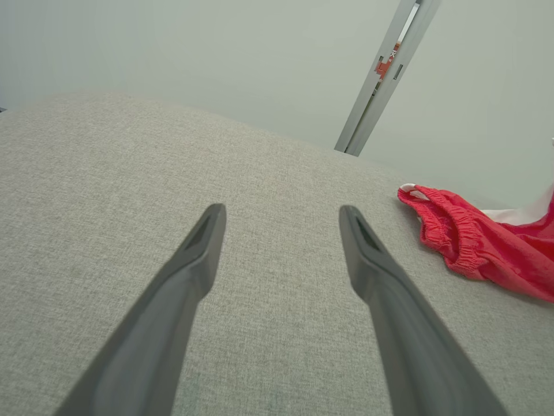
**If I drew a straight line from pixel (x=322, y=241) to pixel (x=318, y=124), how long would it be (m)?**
0.546 m

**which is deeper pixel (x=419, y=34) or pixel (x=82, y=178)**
pixel (x=419, y=34)

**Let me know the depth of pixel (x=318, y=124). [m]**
0.745 m

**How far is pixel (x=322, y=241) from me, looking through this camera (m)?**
0.267 m

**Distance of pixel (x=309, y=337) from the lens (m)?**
0.196 m

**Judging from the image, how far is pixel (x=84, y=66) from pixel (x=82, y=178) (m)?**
0.640 m

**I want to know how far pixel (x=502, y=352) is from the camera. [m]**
0.231 m

